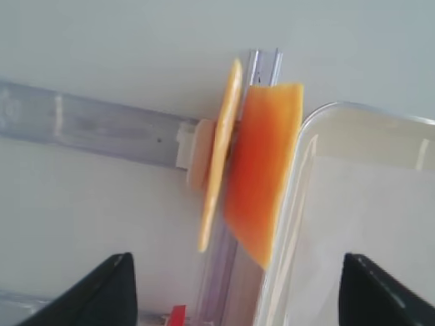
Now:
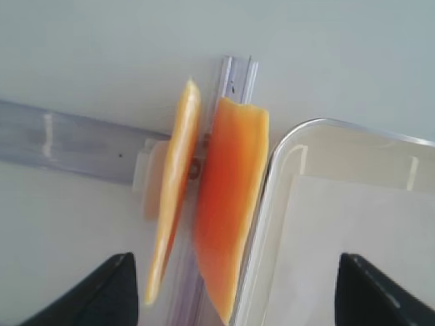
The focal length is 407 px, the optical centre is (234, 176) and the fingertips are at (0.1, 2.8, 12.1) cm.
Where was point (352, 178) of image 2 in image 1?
[367, 157]
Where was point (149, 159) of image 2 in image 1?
[193, 135]
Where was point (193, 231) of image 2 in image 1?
[226, 208]
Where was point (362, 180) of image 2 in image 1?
[376, 160]
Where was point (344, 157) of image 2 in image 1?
[360, 138]
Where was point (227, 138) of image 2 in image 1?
[260, 118]
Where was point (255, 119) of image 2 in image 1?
[289, 94]
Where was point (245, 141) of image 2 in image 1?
[280, 112]
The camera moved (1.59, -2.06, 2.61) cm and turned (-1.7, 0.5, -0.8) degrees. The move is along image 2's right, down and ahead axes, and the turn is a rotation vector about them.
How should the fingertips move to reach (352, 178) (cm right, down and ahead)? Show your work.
In image 1: (367, 157)
Lens distortion: small
With the camera's turn undone = (367, 157) rotated by (1.7, -0.5, 0.8) degrees = (364, 147)
Shift in y = 147 - 178 = -31 px
Pixels from centre = 147 - 176 = -29 px
Depth = (focal length * move down - pixels from centre * move ahead) / shift = (407 * (-2.06) - (-29) * 2.61) / (-31) = (-838.42 - (-75.69)) / (-31) = -762.73 / (-31) = 24.6 cm
Right of the camera = (x - centre x) * depth / focal length = (352 - 234) * 24.6 / 407 = 7.1 cm
Down from the camera = (y - centre y) * depth / focal length = (178 - 176) * 24.6 / 407 = 0.1 cm
Offset = (right, down, depth) - fingertips = (7.1, 0.1, 24.6) - (0.1, 2.8, 12.1) = (7.0, -2.7, 12.5) cm
Would closing now pinch that exact spot? no
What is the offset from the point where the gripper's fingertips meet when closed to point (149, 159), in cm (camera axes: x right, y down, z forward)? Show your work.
In image 1: (193, 135)
Lens distortion: small
With the camera's turn undone = (193, 135) rotated by (1.7, -0.5, 0.8) degrees = (190, 122)
Shift in x = 190 - 149 = 41 px
Pixels from centre = 190 - 234 = -44 px
Depth = (focal length * move right - pixels from centre * move ahead) / shift = (407 * 1.59 - (-44) * 2.61) / 41 = (647.13 - (-114.84)) / 41 = 761.97 / 41 = 18.6 cm
Right of the camera = (x - centre x) * depth / focal length = (149 - 234) * 18.6 / 407 = -3.9 cm
Down from the camera = (y - centre y) * depth / focal length = (159 - 176) * 18.6 / 407 = -0.8 cm
Offset = (right, down, depth) - fingertips = (-3.9, -0.8, 18.6) - (0.1, 2.8, 12.1) = (-4.0, -3.6, 6.5) cm
Would closing now pinch that exact spot? no
